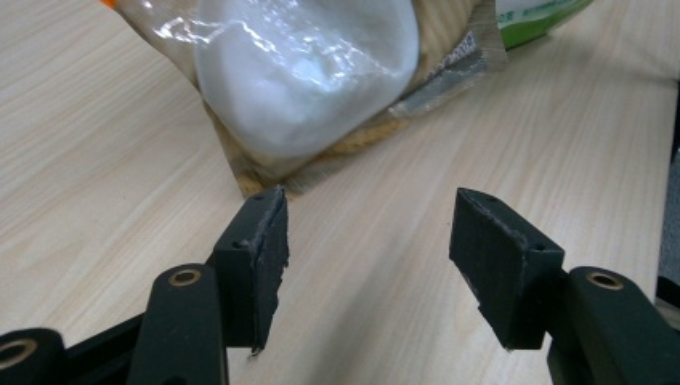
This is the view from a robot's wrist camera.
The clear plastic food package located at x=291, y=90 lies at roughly 0.144 m from the camera.
